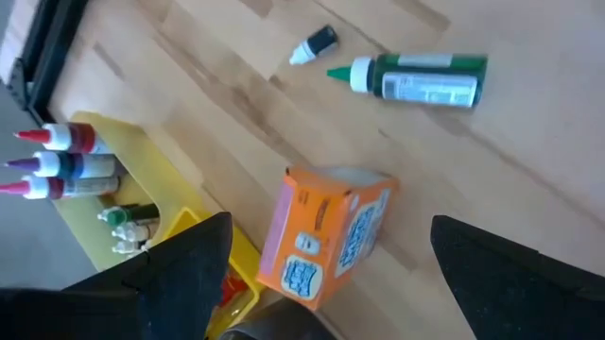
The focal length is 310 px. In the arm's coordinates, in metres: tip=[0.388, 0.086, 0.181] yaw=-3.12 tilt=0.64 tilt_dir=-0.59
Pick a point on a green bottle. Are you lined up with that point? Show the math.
Green bottle: at (422, 77)
Going straight down, the gripper lands at: (423, 196)
Error right in the image ~ 0.006 m
Error up in the image ~ 0.087 m
Image right, in the arm's axes = (cos(yaw), sin(yaw)) = (cos(-3.12), sin(-3.12)) = (-1.000, -0.022)
Image up, in the arm's axes = (-sin(yaw), cos(yaw)) = (0.022, -1.000)
Move = error right * image right + error up * image up = 0.006 * (-1.000, -0.022) + 0.087 * (0.022, -1.000) = (-0.004, -0.087) m
Goal = tip + move = (0.388, 0.086) + (-0.004, -0.087) = (0.384, -0.001) m
Distance to move = sqrt((-0.004)**2 + (-0.087)**2) = 0.087 m
Lined up (within 0.02 m)? 0.087 >= 0.02, so no
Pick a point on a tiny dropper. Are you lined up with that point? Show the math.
Tiny dropper: at (314, 44)
Going straight down, the gripper lands at: (423, 196)
Error right in the image ~ -0.086 m
Error up in the image ~ 0.133 m
Image right, in the arm's axes = (cos(yaw), sin(yaw)) = (cos(-3.12), sin(-3.12)) = (-1.000, -0.022)
Image up, in the arm's axes = (-sin(yaw), cos(yaw)) = (0.022, -1.000)
Move = error right * image right + error up * image up = -0.086 * (-1.000, -0.022) + 0.133 * (0.022, -1.000) = (0.089, -0.131) m
Goal = tip + move = (0.388, 0.086) + (0.089, -0.131) = (0.477, -0.045) m
Distance to move = sqrt(0.089**2 + (-0.131)**2) = 0.158 m
Lined up (within 0.02 m)? 0.158 >= 0.02, so no
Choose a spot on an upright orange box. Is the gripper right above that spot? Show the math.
Upright orange box: at (325, 235)
Going straight down, the gripper lands at: (423, 196)
Error right in the image ~ -0.025 m
Error up in the image ~ -0.013 m
Image right, in the arm's axes = (cos(yaw), sin(yaw)) = (cos(-3.12), sin(-3.12)) = (-1.000, -0.022)
Image up, in the arm's axes = (-sin(yaw), cos(yaw)) = (0.022, -1.000)
Move = error right * image right + error up * image up = -0.025 * (-1.000, -0.022) + (-0.013) * (0.022, -1.000) = (0.025, 0.014) m
Goal = tip + move = (0.388, 0.086) + (0.025, 0.014) = (0.413, 0.100) m
Distance to move = sqrt(0.025**2 + 0.014**2) = 0.029 m
Lined up (within 0.02 m)? 0.029 >= 0.02, so no
